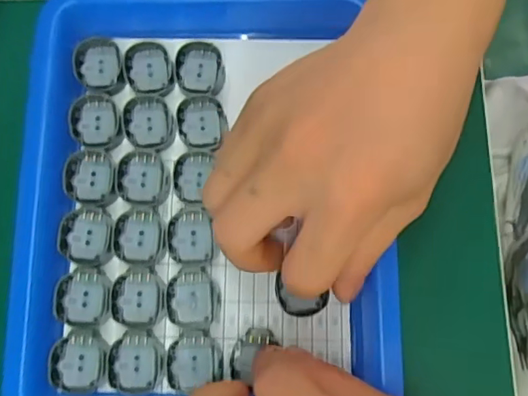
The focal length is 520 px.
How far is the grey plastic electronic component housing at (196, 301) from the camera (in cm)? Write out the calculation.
Edge pixels: (193, 267), (193, 328)
Physical size ≈ 2.9 cm
Size in the image = 328 − 267 = 61 px
Depth = focal length × physical size ÷ size in the image = 520 × 2.9 ÷ 61 = 24.7 cm
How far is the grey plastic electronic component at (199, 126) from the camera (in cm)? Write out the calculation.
Edge pixels: (202, 96), (202, 149)
Physical size ≈ 2.7 cm
Size in the image = 149 − 96 = 53 px
Depth = focal length × physical size ÷ size in the image = 520 × 2.7 ÷ 53 = 26.5 cm
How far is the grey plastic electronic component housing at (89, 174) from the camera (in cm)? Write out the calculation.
Edge pixels: (89, 150), (89, 203)
Physical size ≈ 2.7 cm
Size in the image = 203 − 150 = 53 px
Depth = focal length × physical size ÷ size in the image = 520 × 2.7 ÷ 53 = 26.5 cm
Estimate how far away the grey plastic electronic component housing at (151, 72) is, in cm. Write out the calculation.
Edge pixels: (148, 42), (148, 94)
Physical size ≈ 2.7 cm
Size in the image = 94 − 42 = 52 px
Depth = focal length × physical size ÷ size in the image = 520 × 2.7 ÷ 52 = 27.0 cm
